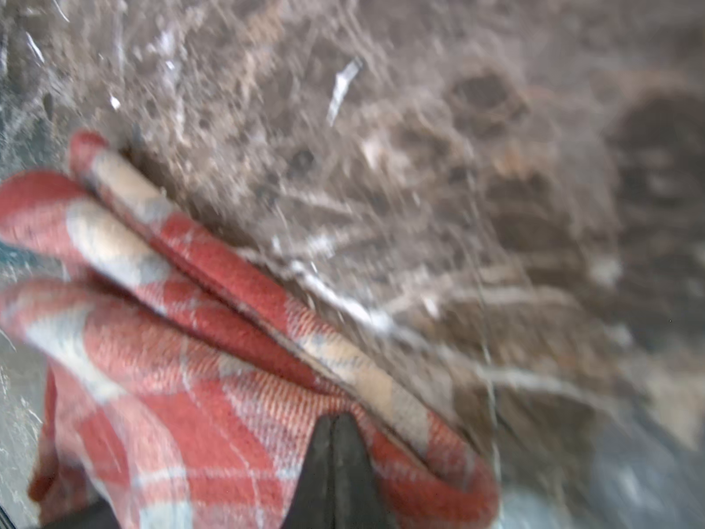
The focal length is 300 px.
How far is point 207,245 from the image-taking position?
0.116 m

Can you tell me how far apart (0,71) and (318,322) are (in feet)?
1.049

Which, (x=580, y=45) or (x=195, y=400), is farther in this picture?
(x=195, y=400)

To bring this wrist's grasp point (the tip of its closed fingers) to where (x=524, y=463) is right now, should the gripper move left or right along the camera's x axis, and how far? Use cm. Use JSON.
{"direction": "right", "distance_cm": 5.3}

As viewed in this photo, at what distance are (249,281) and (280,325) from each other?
0.020m

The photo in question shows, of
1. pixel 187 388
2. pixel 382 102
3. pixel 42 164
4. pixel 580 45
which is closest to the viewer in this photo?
pixel 580 45

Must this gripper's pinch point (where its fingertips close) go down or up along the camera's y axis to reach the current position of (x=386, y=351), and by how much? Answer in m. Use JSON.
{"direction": "up", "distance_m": 0.024}

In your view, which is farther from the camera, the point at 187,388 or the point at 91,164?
the point at 91,164

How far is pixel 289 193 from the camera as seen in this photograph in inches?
4.15

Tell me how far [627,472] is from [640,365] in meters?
0.025

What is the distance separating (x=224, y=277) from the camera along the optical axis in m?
0.112

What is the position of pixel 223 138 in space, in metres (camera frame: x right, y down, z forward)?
(-0.053, -0.048, 0.116)

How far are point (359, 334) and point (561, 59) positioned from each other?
0.085 metres

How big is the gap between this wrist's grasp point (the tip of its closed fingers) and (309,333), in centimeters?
3.0

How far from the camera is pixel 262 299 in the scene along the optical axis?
0.109 m

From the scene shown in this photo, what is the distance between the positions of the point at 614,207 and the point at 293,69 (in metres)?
0.096

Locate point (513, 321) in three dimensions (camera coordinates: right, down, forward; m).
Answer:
(0.041, 0.014, 0.080)

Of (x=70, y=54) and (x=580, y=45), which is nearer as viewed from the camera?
(x=580, y=45)

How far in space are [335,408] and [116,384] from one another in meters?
0.098

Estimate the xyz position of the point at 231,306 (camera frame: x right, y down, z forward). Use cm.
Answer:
(-4.8, 1.6, 11.4)

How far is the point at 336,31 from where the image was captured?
9.0 centimetres

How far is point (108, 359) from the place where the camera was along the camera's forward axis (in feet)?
0.375

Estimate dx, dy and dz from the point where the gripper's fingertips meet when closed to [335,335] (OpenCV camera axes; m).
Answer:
(0.001, -0.027, 0.009)

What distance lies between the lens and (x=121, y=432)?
0.442 ft

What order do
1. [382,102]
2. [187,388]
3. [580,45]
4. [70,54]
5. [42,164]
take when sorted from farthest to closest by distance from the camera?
1. [42,164]
2. [70,54]
3. [187,388]
4. [382,102]
5. [580,45]

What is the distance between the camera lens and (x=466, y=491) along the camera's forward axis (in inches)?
3.34

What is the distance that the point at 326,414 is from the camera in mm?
93
